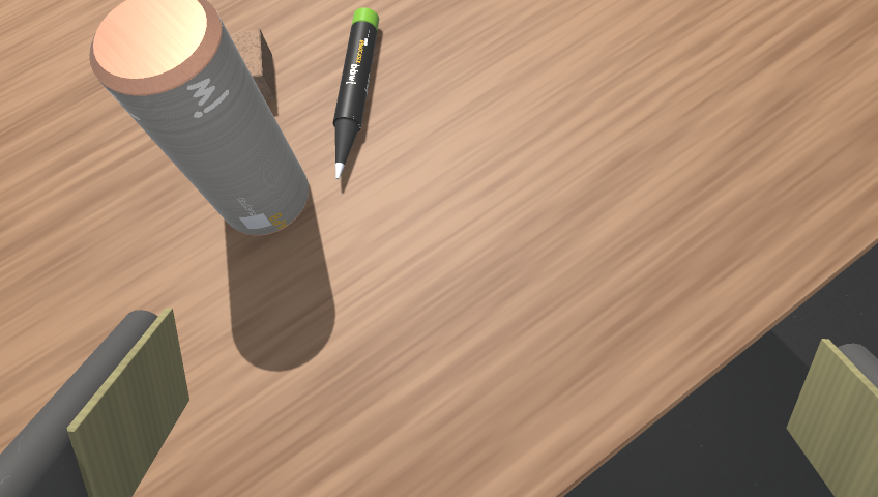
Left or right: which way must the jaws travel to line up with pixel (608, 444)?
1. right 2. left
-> 1. right
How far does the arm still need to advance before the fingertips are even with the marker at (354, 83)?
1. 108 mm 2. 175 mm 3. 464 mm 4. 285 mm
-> 4. 285 mm
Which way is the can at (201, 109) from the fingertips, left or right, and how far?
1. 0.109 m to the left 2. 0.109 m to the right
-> 1. 0.109 m to the left
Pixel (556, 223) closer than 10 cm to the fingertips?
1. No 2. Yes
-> 1. No
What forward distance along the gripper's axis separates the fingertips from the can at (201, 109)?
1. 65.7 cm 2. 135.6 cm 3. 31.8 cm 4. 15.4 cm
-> 4. 15.4 cm
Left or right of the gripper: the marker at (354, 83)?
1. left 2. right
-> 1. left
